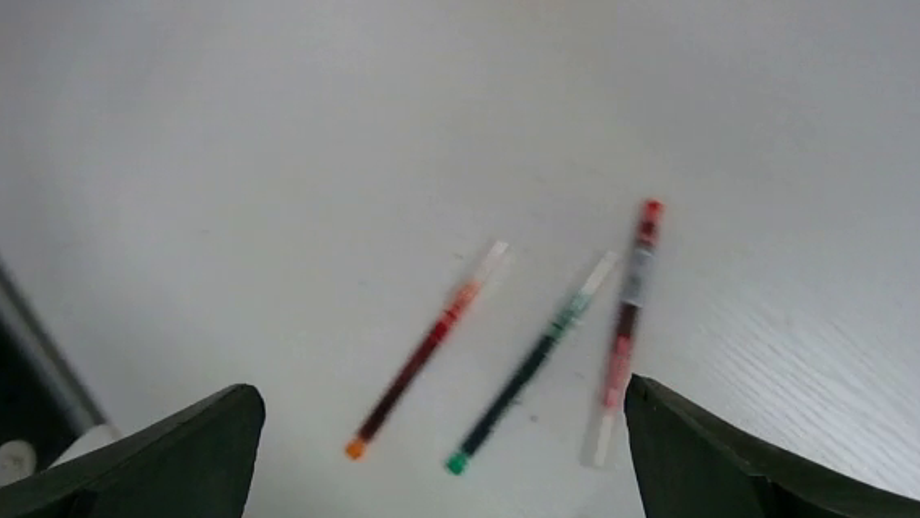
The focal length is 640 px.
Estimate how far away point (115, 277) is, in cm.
39.9
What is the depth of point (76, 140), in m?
0.43
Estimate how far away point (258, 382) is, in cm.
36.3
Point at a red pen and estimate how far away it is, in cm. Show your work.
Position in the image: (643, 230)
Opposite edges: (598, 467), (653, 199)
Size in the image = sqrt((653 - 598)^2 + (467 - 199)^2) = 274 px
Real size: about 14.3 cm
Depth = focal length * real size / size in the image = 640 * 14.3 / 274 = 33.4 cm
